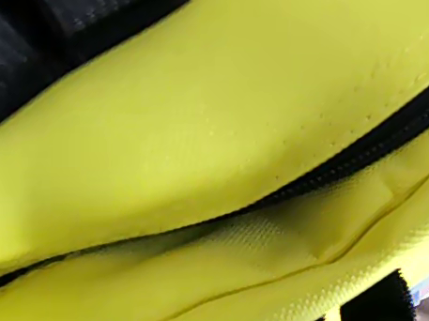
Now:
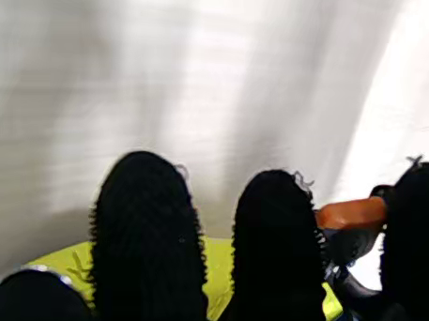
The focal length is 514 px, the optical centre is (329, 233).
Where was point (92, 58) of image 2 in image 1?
out of view
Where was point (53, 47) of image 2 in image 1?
out of view
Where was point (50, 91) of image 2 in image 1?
out of view
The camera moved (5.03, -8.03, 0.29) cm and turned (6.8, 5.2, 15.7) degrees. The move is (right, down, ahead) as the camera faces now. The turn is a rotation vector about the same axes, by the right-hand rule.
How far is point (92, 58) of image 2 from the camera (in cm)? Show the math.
Match in image 1: out of view, so can't triangulate
Depth ≈ 12.3 cm
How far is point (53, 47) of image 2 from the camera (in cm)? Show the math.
Match in image 1: out of view, so can't triangulate
Depth ≈ 11.3 cm
